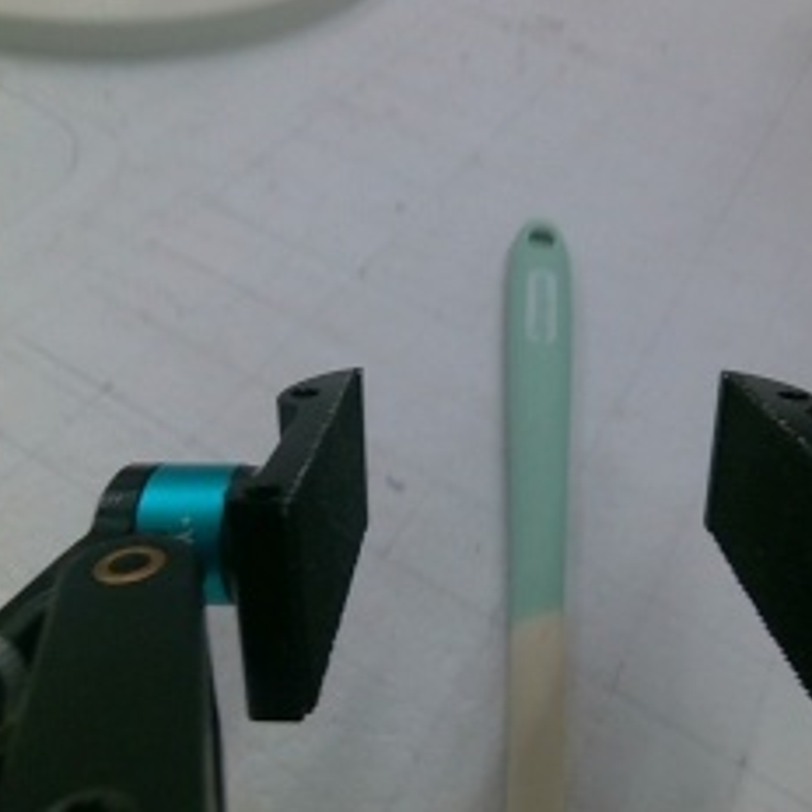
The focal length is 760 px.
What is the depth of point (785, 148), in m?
0.242
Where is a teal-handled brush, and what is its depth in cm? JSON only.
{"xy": [537, 481], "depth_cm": 15.7}
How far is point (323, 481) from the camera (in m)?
0.085
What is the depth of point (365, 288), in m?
0.187
